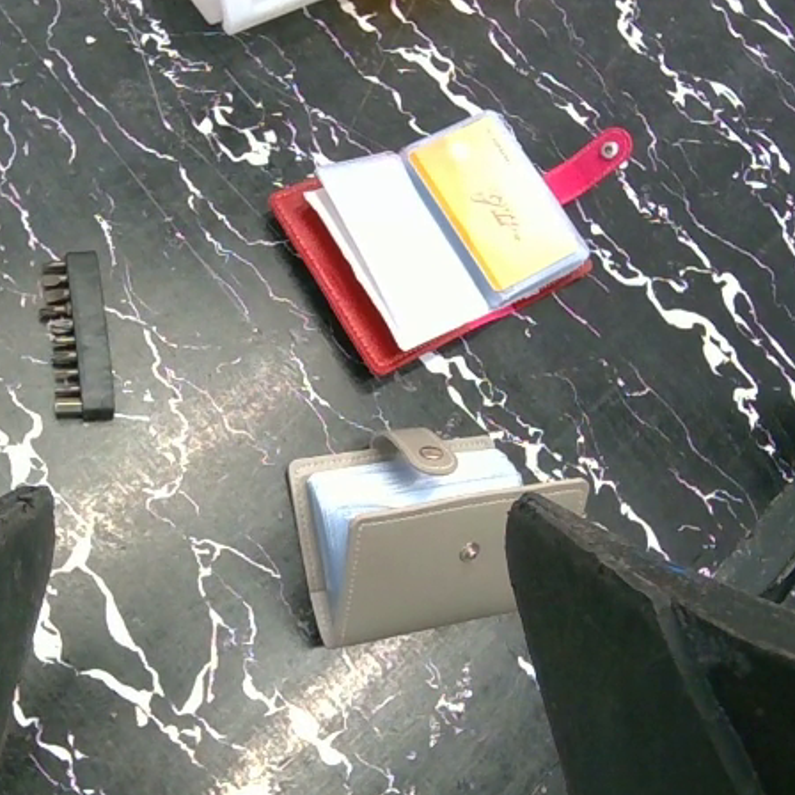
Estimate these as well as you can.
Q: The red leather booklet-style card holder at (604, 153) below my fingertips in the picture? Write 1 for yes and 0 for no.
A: 0
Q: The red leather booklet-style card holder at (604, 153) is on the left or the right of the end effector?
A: Right
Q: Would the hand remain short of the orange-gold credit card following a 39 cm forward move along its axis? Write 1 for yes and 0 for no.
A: 0
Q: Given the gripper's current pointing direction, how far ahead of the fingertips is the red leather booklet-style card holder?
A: 30.0 cm
